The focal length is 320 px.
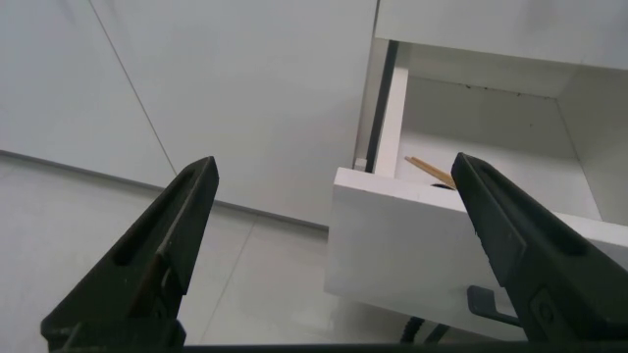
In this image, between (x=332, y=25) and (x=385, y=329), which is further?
(x=385, y=329)

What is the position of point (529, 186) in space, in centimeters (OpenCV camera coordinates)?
(32.7, 0.8, 48.1)

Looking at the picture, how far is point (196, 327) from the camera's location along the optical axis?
678 mm

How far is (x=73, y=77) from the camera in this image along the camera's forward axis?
560 millimetres

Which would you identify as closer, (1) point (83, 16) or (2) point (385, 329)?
(1) point (83, 16)

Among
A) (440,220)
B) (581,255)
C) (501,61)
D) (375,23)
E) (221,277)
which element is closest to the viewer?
(581,255)

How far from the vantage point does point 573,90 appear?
0.546 metres

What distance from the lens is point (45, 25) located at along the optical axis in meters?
0.488

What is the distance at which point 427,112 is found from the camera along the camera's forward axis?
0.577m

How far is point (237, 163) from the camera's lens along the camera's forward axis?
62.9cm

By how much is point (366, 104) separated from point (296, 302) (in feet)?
1.568

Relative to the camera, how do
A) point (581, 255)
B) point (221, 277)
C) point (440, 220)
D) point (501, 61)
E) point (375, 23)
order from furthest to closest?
point (221, 277), point (501, 61), point (375, 23), point (440, 220), point (581, 255)

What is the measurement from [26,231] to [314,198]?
760 millimetres

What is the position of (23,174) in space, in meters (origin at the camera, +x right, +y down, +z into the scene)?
(-0.839, -0.021, 0.927)

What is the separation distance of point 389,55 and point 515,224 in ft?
1.170

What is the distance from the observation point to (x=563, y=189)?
47.7 centimetres

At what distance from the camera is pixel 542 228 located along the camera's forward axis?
91 mm

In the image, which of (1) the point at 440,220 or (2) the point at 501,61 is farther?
(2) the point at 501,61

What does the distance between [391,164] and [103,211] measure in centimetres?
84.5

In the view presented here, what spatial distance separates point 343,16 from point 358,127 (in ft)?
0.548

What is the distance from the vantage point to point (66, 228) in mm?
825

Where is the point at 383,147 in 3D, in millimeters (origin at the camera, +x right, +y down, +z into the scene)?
(71, -34, 322)

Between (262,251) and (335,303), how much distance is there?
215 millimetres
